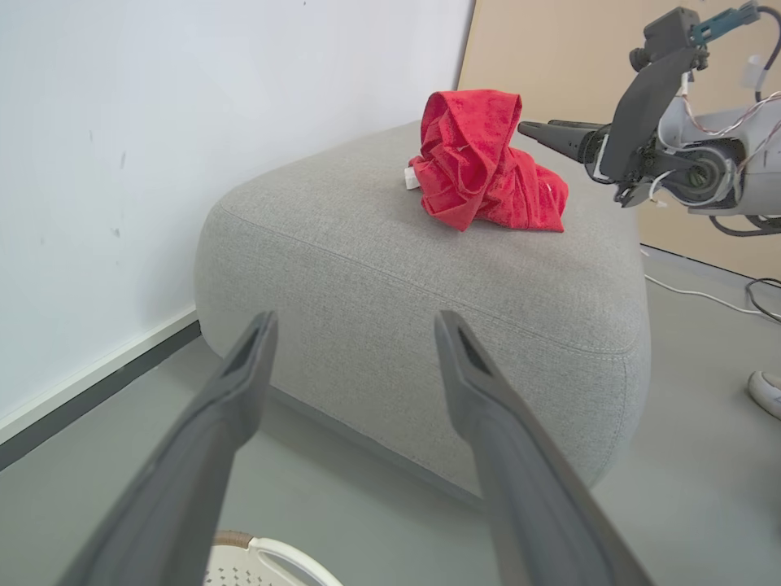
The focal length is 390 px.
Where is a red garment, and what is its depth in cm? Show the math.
Location: (485, 181)
Endpoints: (488, 220), (489, 90)
Span in pixels = sqrt((489 - 488)**2 + (220 - 90)**2) = 130 px
Real span ~ 13.0 cm
Distance = focal length * real span / span in pixels = 390 * 13.0 / 130 = 39.0 cm
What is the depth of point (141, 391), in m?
0.610
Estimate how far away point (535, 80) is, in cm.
107.3
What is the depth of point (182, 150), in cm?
55.2
